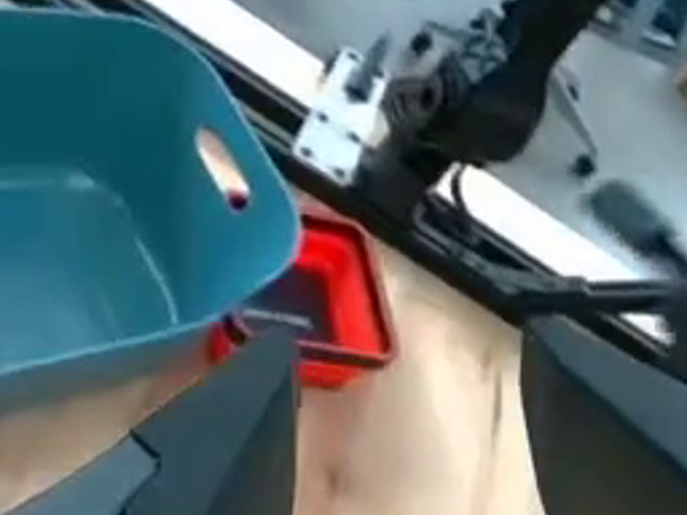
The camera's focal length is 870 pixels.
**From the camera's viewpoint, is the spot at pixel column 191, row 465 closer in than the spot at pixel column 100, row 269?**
Yes.

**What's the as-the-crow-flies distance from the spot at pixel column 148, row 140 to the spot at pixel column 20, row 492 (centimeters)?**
22.1

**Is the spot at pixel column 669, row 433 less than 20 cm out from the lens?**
Yes.

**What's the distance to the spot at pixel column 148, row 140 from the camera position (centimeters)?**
54.1

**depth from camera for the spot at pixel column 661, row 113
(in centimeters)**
348.5

